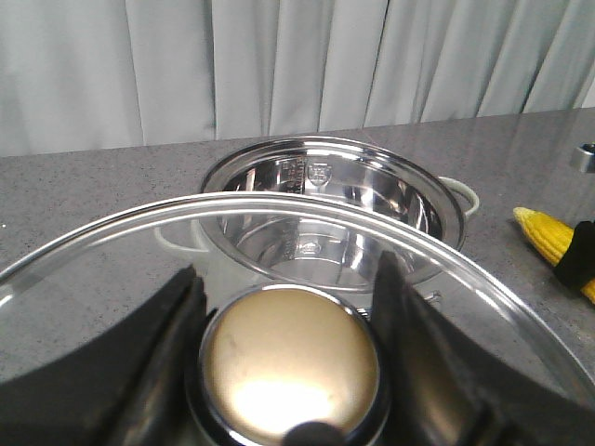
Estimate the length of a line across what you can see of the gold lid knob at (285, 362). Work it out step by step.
Physical size ≈ 3.7 cm
Edge pixels: (202, 376), (374, 348)
Apparent size = √((374 − 202)² + (376 − 348)²) = 174 px
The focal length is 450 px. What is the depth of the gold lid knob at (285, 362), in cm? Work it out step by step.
Distance from the camera = focal length × physical size / apparent size = 450 × 3.7 / 174 = 9.6 cm
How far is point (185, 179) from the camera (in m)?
0.67
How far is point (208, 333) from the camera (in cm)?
9.9
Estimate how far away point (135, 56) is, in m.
0.65
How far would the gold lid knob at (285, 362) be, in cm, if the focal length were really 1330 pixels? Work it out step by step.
Distance from the camera = focal length × physical size / apparent size = 1330 × 3.7 / 174 = 28.3 cm
